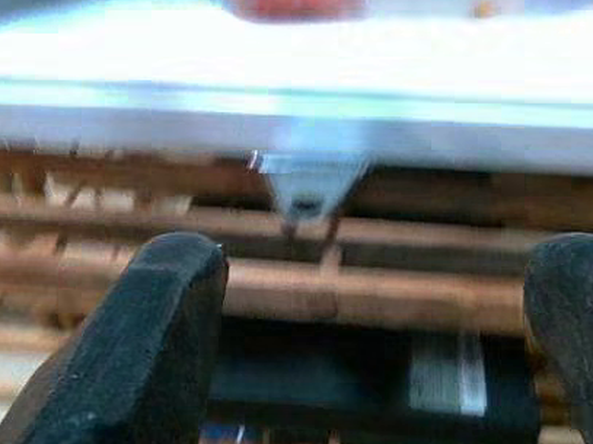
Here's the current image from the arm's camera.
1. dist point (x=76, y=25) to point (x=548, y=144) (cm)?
22.7 cm
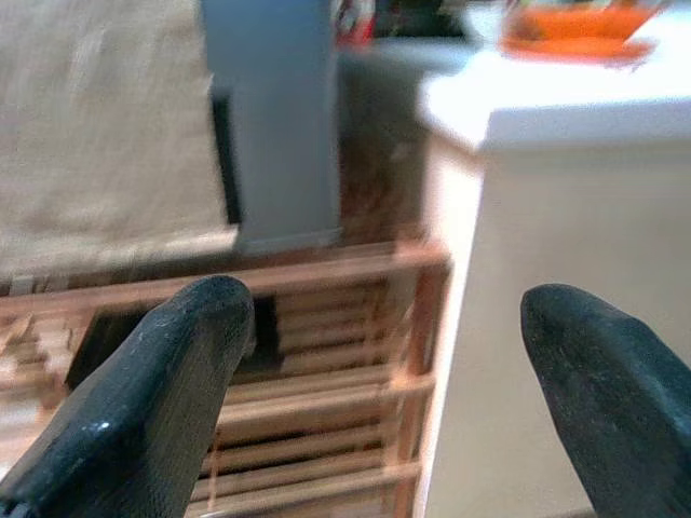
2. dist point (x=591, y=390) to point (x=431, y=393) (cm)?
56.0 cm
